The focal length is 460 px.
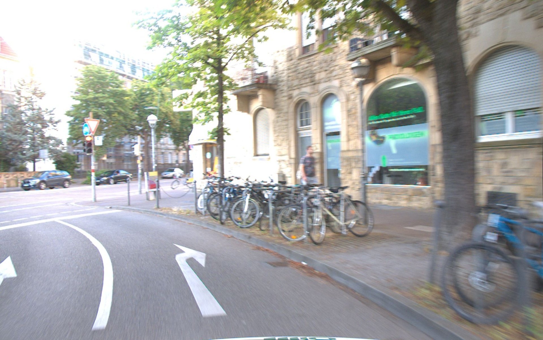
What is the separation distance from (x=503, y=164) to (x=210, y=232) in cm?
696

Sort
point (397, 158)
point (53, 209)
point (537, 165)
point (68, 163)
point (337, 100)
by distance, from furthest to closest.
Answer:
1. point (68, 163)
2. point (53, 209)
3. point (337, 100)
4. point (397, 158)
5. point (537, 165)

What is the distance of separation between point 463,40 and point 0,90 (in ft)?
173

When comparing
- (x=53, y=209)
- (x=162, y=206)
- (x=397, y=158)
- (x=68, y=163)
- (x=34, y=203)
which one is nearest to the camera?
(x=397, y=158)

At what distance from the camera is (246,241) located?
31.9ft

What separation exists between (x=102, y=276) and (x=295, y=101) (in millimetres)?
12520

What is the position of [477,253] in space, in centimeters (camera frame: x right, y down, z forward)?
(183, 75, 416)

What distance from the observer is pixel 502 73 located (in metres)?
10.6

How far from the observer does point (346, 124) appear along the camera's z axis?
620 inches

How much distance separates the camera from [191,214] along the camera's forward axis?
1422cm

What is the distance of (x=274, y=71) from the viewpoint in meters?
19.2

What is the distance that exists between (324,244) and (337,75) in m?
8.98

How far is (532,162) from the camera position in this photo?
31.4 feet

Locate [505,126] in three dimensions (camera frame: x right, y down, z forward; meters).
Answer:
(5.34, -0.91, 10.64)

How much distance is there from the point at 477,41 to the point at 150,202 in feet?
51.7

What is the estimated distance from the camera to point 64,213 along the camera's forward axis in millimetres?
16753

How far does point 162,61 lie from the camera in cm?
1561

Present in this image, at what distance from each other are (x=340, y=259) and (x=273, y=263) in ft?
3.72

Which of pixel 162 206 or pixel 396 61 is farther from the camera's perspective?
pixel 162 206

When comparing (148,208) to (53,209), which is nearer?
(148,208)

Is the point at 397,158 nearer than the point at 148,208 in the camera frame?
Yes

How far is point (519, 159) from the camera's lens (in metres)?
9.84

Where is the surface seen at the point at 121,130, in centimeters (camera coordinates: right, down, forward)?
(-1871, -426, 5544)
